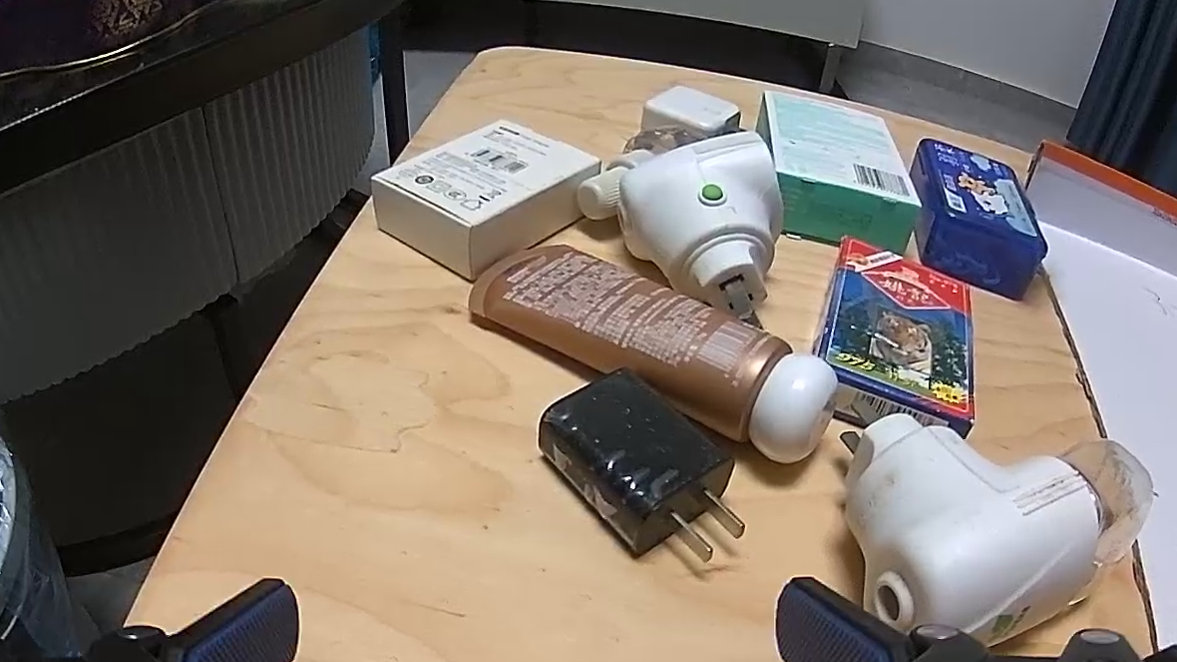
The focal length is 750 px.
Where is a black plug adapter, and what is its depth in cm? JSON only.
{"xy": [628, 456], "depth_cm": 20.1}
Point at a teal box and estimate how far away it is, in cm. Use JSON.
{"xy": [837, 162], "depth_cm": 31.0}
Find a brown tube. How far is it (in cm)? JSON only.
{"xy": [642, 331], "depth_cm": 22.9}
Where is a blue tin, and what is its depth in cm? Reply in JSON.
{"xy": [977, 213], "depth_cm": 29.3}
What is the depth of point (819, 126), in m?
0.336
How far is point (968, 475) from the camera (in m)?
0.166
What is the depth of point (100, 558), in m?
0.603
